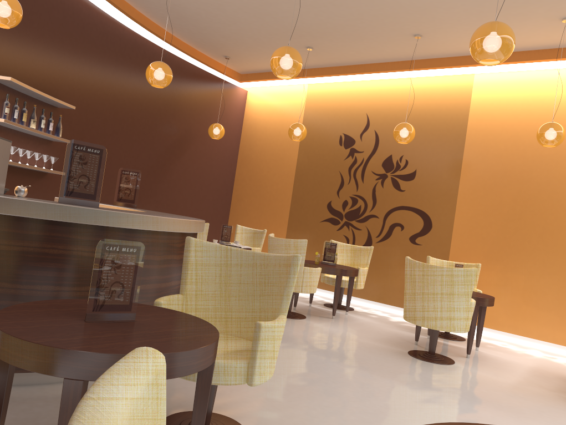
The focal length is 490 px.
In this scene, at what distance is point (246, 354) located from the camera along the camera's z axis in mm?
2610

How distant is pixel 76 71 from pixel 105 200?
1.94m

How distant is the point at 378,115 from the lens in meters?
8.48

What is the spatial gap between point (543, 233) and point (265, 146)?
5.27 metres

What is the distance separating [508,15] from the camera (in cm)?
584

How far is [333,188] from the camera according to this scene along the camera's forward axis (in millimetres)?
8857

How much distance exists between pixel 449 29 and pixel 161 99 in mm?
4724

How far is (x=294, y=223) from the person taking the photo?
30.5ft

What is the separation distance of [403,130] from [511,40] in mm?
3302

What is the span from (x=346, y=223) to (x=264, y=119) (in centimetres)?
290

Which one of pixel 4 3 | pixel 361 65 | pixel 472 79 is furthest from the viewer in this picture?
pixel 361 65

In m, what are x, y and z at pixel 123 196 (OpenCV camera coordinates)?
(-1.72, -0.18, 5.29)

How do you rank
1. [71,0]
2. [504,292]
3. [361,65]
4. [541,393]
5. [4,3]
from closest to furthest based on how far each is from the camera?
[4,3], [541,393], [71,0], [504,292], [361,65]

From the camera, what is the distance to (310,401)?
132 inches

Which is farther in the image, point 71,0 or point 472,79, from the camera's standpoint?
point 472,79

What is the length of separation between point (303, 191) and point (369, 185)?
1352 millimetres

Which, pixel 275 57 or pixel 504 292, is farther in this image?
pixel 504 292

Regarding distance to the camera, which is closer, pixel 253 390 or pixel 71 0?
pixel 253 390

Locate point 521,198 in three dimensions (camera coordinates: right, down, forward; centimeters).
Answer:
(341, -19, 701)

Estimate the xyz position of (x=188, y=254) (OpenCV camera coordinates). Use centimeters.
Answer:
(-56, 25, 293)

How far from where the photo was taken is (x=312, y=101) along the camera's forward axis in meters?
9.31

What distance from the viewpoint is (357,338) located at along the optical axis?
18.3 feet

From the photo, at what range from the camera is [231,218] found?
10224 mm
